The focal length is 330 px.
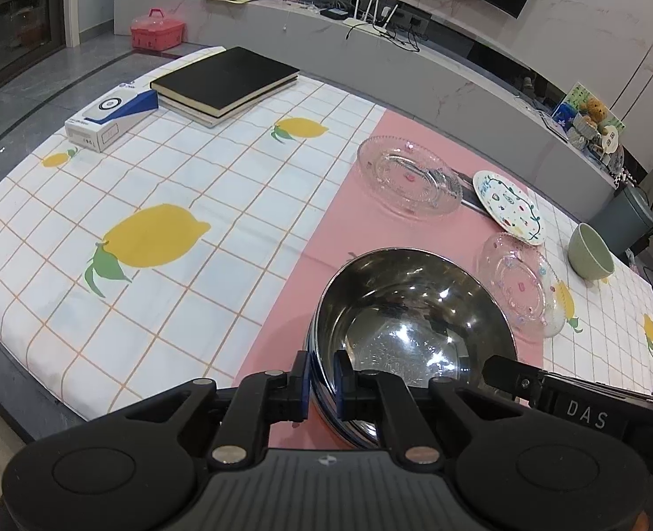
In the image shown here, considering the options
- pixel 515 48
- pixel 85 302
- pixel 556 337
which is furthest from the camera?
pixel 515 48

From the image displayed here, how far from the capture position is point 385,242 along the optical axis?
1.145 feet

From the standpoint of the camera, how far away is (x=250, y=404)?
0.264ft

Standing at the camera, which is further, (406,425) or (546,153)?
(546,153)

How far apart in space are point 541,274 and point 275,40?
1603 mm

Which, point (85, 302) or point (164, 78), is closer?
point (85, 302)

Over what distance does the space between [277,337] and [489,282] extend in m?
0.257

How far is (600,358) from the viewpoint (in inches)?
13.66

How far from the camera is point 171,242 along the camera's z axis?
0.929ft

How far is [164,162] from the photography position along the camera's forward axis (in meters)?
0.338

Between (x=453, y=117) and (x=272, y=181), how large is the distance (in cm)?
137.2

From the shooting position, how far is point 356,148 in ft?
1.428

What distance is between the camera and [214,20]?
133.6cm

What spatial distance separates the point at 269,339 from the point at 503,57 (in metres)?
1.816

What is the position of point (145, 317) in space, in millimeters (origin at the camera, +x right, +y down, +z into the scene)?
(-149, 41, 239)

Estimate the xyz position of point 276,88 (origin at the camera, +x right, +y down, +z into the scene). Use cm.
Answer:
(-8.0, -28.4, 47.1)

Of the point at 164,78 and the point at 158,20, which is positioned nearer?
the point at 164,78

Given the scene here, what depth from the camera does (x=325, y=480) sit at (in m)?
0.051

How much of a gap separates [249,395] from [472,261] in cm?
34.9

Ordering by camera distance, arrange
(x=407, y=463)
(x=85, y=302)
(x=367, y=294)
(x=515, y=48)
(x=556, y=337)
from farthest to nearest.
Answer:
(x=515, y=48) → (x=556, y=337) → (x=85, y=302) → (x=367, y=294) → (x=407, y=463)

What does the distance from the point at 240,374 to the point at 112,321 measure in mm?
118

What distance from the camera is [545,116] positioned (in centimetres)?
131.8

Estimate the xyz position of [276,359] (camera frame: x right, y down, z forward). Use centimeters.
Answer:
(-3.9, 7.3, 25.0)
